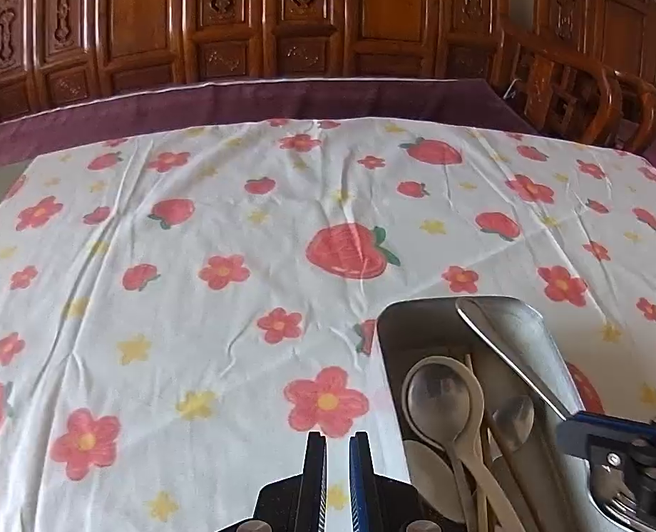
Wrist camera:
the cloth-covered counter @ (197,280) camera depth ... 370 millimetres
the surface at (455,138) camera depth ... 613 millimetres
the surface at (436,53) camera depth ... 1154 millimetres
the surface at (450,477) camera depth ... 230 millimetres
